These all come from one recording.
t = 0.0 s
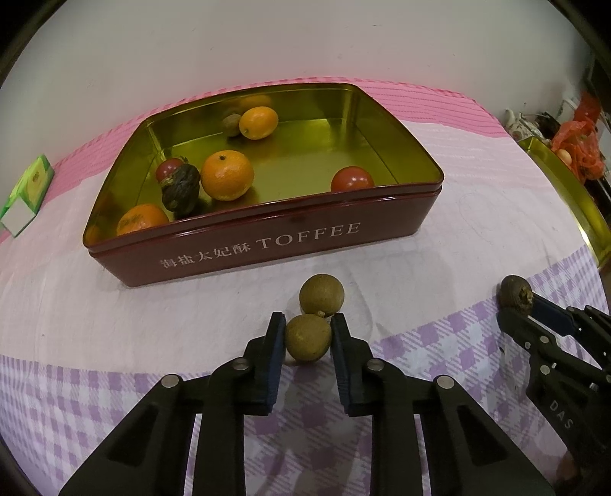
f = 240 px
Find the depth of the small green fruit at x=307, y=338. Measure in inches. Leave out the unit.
4
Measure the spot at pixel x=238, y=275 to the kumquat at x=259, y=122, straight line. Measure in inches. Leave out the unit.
6
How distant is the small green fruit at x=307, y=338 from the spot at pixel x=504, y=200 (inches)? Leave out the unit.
10
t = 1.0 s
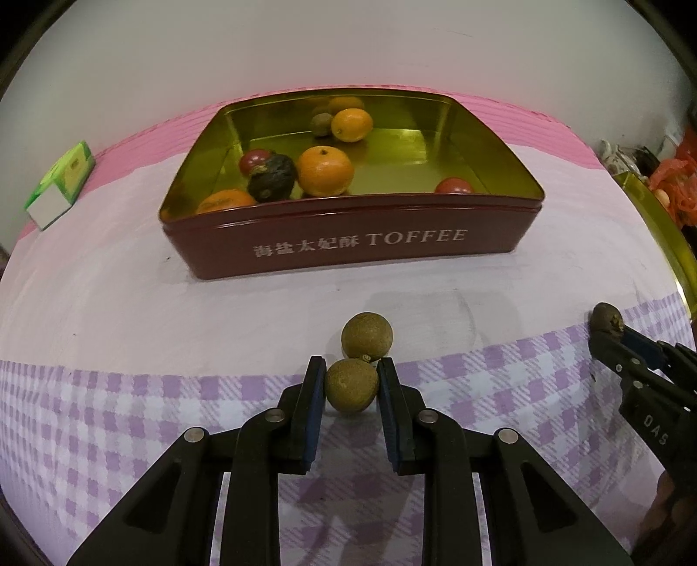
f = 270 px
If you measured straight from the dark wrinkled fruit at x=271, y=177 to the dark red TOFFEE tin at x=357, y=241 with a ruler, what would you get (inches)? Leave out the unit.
3
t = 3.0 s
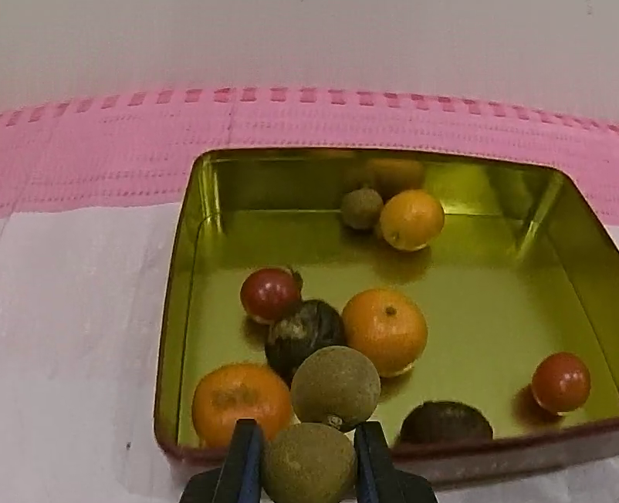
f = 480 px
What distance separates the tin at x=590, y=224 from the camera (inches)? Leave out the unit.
10
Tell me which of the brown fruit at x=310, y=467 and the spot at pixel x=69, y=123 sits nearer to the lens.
brown fruit at x=310, y=467
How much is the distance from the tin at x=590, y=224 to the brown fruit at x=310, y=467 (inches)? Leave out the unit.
9
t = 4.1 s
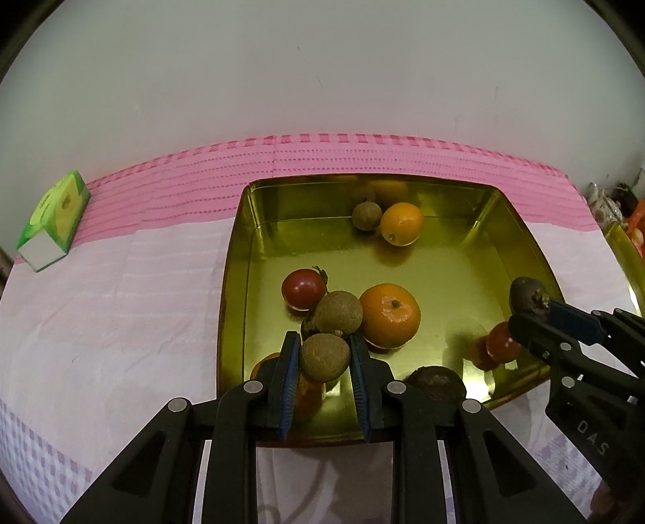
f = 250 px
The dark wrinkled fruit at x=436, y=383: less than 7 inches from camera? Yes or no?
yes
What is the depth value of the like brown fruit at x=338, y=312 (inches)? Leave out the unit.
4
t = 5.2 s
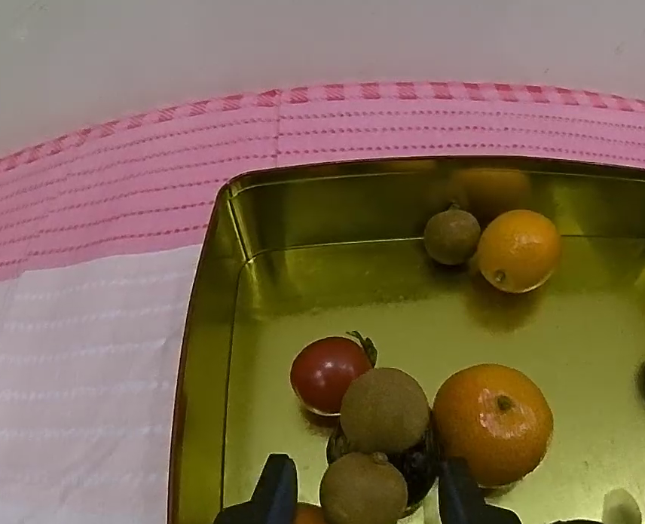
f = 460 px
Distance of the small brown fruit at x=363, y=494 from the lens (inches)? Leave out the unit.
4
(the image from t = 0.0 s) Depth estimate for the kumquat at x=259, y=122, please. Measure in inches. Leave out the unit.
8
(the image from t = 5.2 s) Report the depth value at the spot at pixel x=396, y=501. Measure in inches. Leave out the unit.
4
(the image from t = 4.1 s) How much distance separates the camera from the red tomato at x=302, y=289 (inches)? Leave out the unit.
6
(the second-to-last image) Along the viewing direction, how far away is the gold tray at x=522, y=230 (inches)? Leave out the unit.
7
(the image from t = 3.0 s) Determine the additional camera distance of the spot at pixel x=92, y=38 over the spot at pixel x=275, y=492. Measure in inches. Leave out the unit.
10
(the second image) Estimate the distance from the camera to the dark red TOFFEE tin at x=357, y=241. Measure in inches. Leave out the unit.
6
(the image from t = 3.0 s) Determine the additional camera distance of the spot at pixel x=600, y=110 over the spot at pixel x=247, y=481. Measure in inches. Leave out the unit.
13
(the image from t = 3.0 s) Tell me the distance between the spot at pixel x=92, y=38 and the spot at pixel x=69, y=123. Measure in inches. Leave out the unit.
3
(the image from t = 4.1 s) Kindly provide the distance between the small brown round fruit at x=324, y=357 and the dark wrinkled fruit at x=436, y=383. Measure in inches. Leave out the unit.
3
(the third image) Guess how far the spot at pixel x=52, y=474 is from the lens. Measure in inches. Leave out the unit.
7
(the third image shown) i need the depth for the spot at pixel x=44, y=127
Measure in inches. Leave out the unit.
15
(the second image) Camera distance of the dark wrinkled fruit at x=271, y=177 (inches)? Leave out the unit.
6
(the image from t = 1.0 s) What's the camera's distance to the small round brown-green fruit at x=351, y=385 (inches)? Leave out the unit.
4
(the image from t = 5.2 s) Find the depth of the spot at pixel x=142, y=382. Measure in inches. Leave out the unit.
7
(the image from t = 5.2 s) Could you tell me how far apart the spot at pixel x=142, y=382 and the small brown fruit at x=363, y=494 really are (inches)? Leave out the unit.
5
